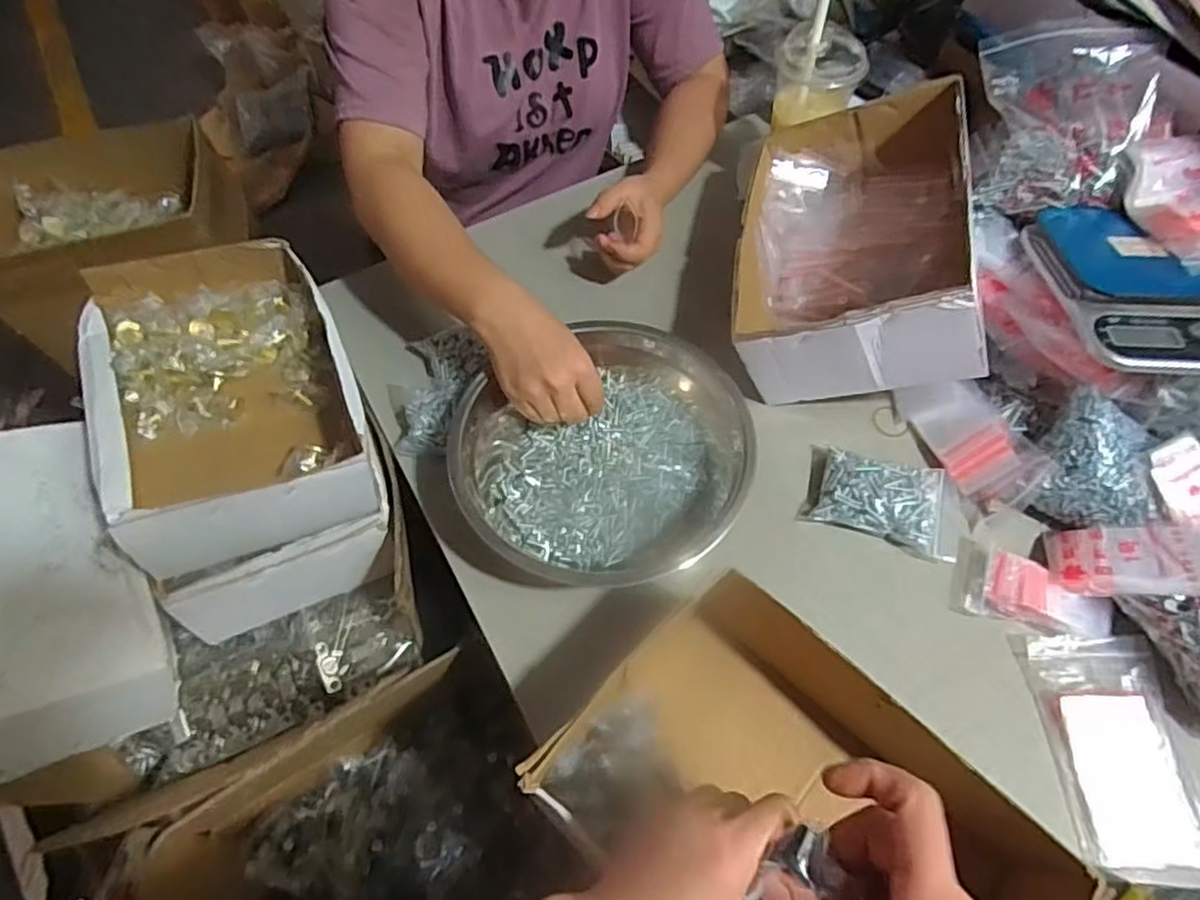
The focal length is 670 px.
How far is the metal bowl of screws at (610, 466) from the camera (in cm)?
59.4
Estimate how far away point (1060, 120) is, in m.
0.576
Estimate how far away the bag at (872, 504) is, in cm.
58.8
